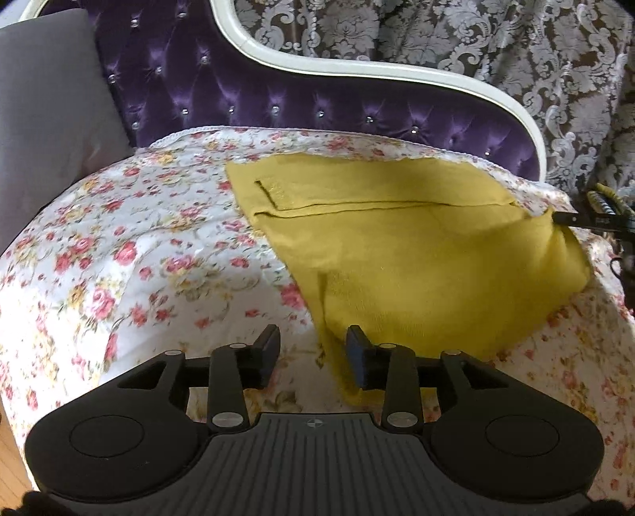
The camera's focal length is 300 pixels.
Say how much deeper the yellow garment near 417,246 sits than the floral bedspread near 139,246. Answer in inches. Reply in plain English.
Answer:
The yellow garment near 417,246 is farther by 1.5 in.
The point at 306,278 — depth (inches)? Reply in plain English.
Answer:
I'd say 8.6 in.
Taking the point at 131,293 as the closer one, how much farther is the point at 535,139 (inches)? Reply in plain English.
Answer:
The point at 535,139 is 13.2 in farther back.
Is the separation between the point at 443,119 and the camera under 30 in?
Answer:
yes
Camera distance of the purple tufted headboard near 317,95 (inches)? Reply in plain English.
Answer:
That's 20.4 in.
